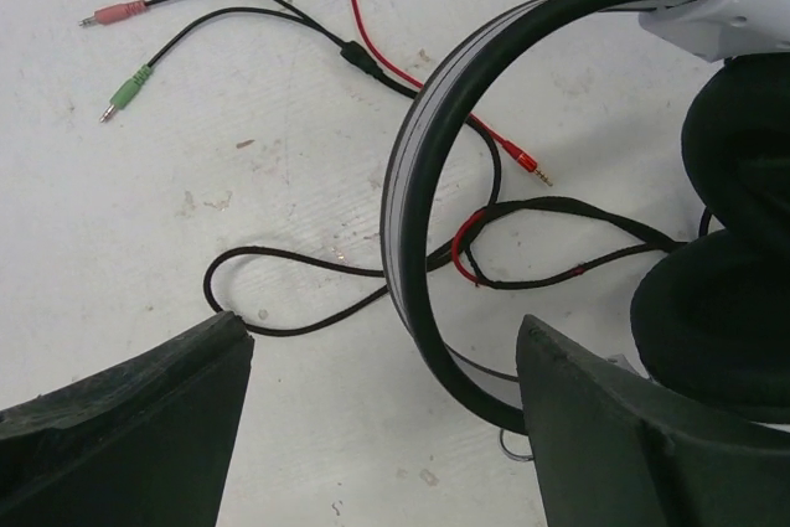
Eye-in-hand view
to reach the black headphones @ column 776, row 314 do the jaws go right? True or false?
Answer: true
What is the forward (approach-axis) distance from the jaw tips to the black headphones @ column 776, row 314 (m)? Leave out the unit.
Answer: 0.031
